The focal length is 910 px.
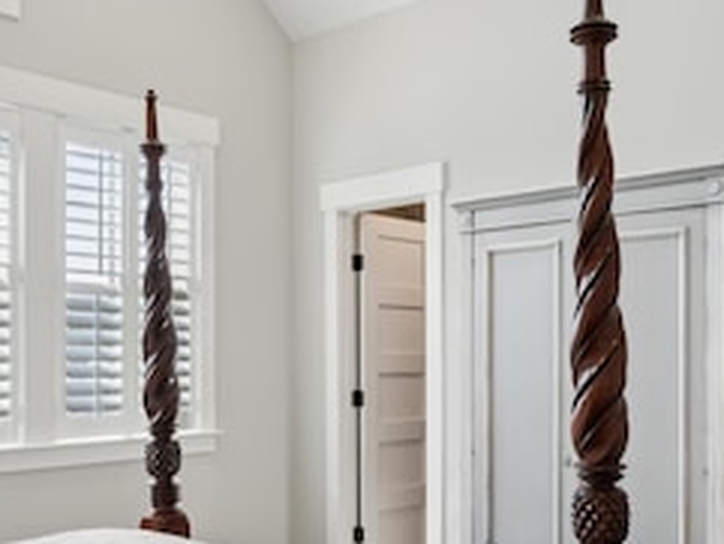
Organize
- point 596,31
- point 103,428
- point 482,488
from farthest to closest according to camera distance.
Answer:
point 103,428 → point 482,488 → point 596,31

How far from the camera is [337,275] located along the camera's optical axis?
4.69 meters

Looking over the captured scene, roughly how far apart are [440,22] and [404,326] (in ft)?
5.14

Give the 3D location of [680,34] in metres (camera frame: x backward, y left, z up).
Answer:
(-3.54, -1.21, 0.88)

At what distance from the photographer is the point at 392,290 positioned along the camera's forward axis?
16.1 ft

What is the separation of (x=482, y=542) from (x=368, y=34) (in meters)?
2.60

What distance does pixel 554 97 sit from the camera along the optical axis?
3904 millimetres

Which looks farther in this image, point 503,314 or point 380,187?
point 380,187

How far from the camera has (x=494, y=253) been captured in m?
3.39

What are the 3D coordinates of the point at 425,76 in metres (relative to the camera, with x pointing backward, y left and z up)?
(-4.40, -0.30, 0.90)

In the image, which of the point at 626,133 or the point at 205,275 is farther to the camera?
the point at 205,275

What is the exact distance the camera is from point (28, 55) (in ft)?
12.8

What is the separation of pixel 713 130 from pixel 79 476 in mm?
2923

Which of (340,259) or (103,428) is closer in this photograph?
(103,428)

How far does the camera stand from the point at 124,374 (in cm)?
408

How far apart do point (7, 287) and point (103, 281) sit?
44 cm

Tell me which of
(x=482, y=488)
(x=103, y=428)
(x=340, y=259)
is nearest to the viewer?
(x=482, y=488)

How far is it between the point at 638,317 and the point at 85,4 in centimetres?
272

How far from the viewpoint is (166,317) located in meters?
3.01

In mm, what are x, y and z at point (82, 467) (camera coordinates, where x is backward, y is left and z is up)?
(-3886, 1208, -855)

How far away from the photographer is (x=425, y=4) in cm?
443

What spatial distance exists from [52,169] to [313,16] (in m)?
1.63

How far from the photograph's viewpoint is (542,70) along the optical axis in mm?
3954
